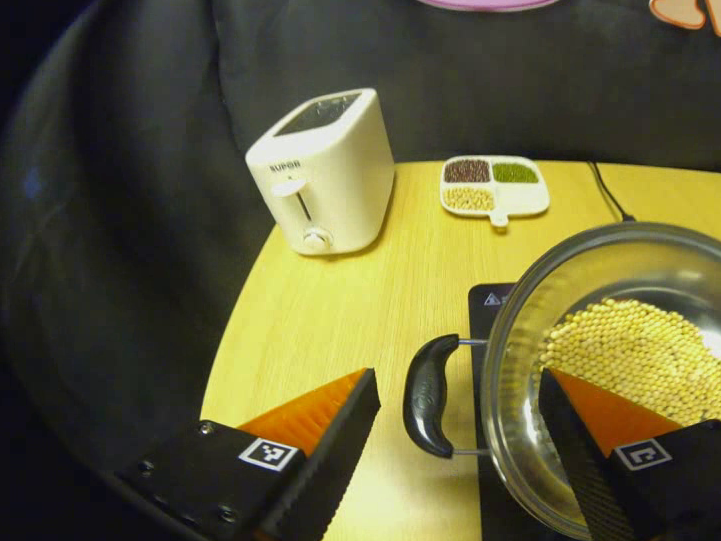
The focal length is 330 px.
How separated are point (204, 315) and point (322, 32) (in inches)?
22.87

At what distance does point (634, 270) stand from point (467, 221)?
0.23 metres

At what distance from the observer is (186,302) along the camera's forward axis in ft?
1.74

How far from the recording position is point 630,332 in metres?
0.17

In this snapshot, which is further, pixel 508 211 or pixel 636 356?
pixel 508 211

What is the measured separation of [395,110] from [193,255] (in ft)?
1.44

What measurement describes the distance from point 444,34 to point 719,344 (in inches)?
20.46

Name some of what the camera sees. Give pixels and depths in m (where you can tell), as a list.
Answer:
- shiny steel pot (653, 357): 0.148 m
- yellow table (317, 318): 0.333 m
- black cooktop (517, 518)
- toaster (324, 173): 0.287 m
- white divided tray (494, 185): 0.392 m

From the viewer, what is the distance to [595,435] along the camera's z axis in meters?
0.07

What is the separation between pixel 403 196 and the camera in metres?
0.44

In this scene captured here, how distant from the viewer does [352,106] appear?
0.33m

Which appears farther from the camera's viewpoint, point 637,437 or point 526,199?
point 526,199

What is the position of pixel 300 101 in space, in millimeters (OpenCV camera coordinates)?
(-118, -298, 447)

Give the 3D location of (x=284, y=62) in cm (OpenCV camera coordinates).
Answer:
(-15.0, -35.1, 39.2)

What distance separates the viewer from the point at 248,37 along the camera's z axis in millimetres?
355

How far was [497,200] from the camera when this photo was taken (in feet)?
1.22

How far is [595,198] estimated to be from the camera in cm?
36.0
